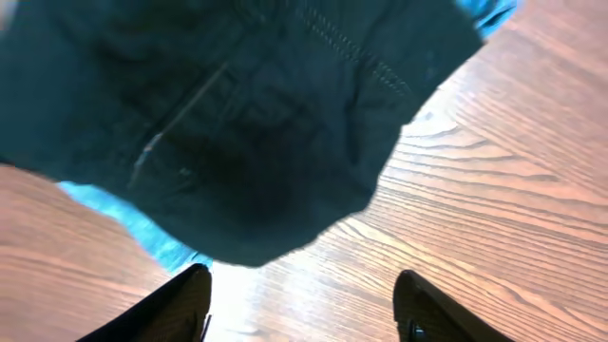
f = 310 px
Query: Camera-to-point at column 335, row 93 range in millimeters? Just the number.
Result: 267
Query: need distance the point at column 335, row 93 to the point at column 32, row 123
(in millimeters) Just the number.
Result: 251
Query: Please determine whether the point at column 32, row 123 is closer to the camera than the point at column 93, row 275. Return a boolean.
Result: True
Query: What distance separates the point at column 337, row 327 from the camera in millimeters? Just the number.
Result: 345
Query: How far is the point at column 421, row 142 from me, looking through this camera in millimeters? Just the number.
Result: 290
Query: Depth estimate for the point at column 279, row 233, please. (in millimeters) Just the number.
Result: 288
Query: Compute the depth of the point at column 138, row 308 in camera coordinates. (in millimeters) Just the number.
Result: 65
